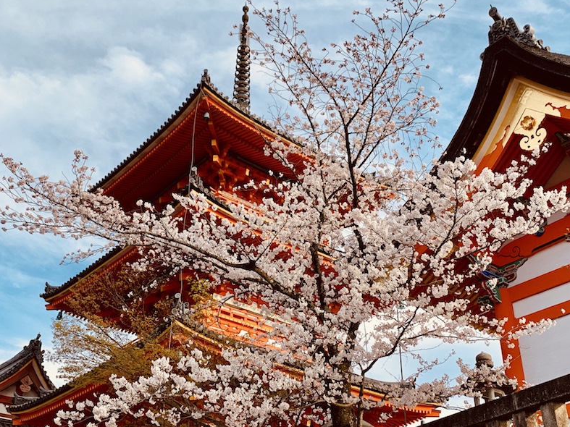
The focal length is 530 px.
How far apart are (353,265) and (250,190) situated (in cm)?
936

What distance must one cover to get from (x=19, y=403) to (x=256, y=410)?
484 inches

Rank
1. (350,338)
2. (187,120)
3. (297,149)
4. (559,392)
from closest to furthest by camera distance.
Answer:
(559,392) → (350,338) → (297,149) → (187,120)

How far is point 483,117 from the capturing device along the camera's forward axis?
7.32 metres

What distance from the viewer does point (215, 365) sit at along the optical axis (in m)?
9.83

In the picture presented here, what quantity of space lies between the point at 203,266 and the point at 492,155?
425 cm

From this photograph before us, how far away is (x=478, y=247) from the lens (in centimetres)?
665

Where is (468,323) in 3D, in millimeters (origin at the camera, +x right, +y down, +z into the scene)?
(2481, 1485, 7216)

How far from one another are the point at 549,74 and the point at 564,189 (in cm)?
158

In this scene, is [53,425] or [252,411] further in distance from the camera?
[53,425]

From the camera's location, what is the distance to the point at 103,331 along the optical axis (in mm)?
11814

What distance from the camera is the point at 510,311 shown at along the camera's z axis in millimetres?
6930

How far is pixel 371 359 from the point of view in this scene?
6.34 m

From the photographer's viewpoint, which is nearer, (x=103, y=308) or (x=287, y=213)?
(x=287, y=213)

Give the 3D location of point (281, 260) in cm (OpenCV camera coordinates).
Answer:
(-6, 73, 826)

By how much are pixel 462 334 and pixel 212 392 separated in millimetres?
3338

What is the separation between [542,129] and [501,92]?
2.59ft

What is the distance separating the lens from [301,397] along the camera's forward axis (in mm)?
6854

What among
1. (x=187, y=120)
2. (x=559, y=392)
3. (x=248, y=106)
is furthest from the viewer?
(x=248, y=106)

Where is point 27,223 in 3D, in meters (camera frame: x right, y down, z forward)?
(-3.15, 0.13, 6.55)

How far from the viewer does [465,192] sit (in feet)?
21.0

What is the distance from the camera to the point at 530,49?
6810 millimetres
